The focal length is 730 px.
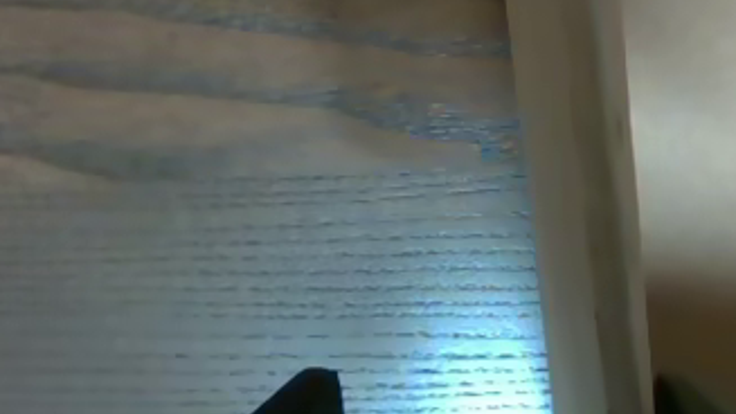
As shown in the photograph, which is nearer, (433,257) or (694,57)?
(694,57)

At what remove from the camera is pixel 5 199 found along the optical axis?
0.582ft

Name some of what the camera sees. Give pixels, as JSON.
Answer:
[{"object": "wall", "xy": [577, 239]}]

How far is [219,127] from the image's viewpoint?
16.7cm

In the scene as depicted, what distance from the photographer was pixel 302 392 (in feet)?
0.290

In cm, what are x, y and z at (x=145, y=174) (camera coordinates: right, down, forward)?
(-4.8, -0.8, 17.2)

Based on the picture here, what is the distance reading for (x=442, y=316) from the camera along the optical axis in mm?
173

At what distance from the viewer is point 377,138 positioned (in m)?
0.164

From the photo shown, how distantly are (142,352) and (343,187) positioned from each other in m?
0.062

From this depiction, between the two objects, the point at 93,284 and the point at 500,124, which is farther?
the point at 93,284

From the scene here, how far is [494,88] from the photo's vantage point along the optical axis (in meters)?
0.158

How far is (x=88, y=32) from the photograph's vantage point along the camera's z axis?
0.165 m

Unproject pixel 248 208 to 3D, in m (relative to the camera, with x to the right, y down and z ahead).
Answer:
(-0.026, 0.000, 0.172)

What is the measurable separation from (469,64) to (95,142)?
0.084 m

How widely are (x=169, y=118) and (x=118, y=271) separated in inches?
1.50

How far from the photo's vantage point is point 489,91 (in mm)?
158

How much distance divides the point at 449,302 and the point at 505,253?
18 mm
